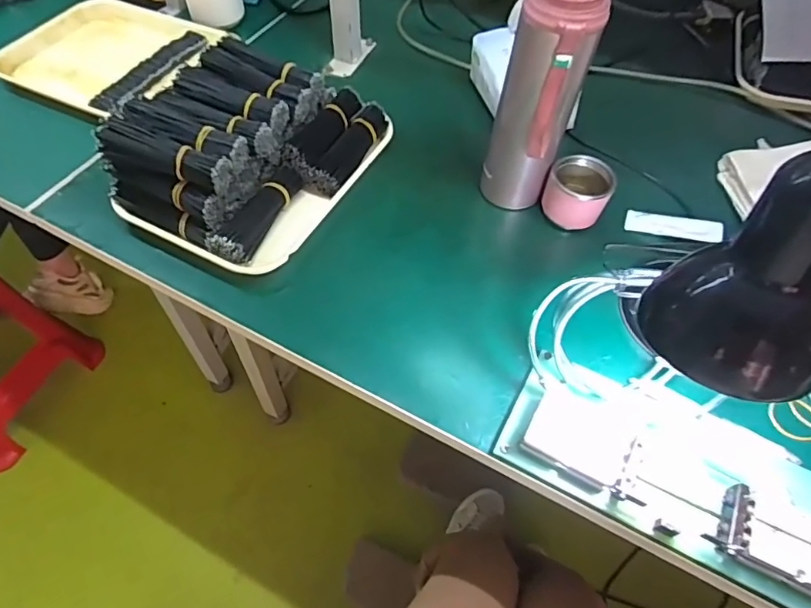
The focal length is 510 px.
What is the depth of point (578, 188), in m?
0.547
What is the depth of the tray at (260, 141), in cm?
57.2
